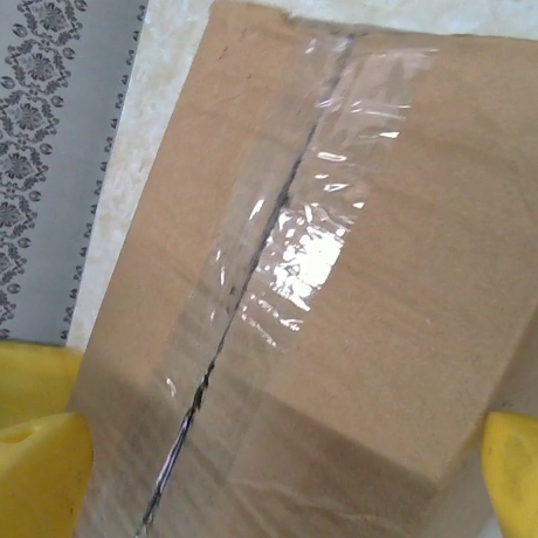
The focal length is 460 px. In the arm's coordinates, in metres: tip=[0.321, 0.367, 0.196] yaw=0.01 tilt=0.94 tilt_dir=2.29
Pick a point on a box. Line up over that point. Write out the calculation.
Box: pixel (283, 478)
Going straight down, the gripper lands at: (342, 425)
Error right in the image ≈ -0.018 m
Error up in the image ≈ -0.015 m
Image right, in the arm's axes = (cos(yaw), sin(yaw)) = (cos(0.01), sin(0.01)) = (1.000, 0.010)
Image up, in the arm's axes = (-sin(yaw), cos(yaw)) = (-0.010, 1.000)
Move = error right × image right + error up × image up = -0.018 × (1.000, 0.010) + (-0.015) × (-0.010, 1.000) = (-0.018, -0.015) m
Target = tip + move = (0.321, 0.367) + (-0.018, -0.015) = (0.303, 0.352) m
Distance to move = √((-0.018)² + (-0.015)²) = 0.023 m
Lined up already (within 0.02 m)? 0.023 ≥ 0.02, so no
